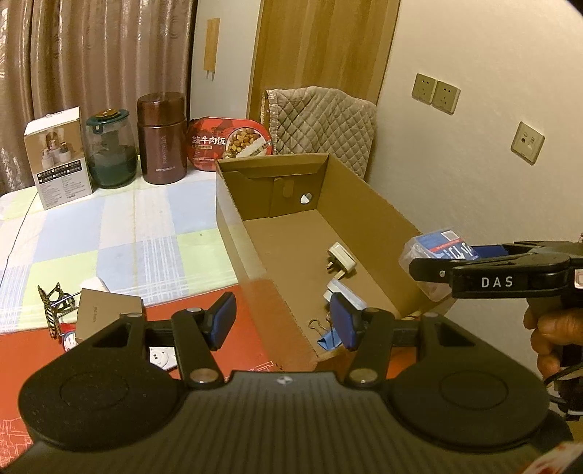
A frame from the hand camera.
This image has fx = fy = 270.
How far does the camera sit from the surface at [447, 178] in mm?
739 mm
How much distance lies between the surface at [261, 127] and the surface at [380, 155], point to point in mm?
547 mm
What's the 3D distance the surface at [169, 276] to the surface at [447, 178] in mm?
808 mm
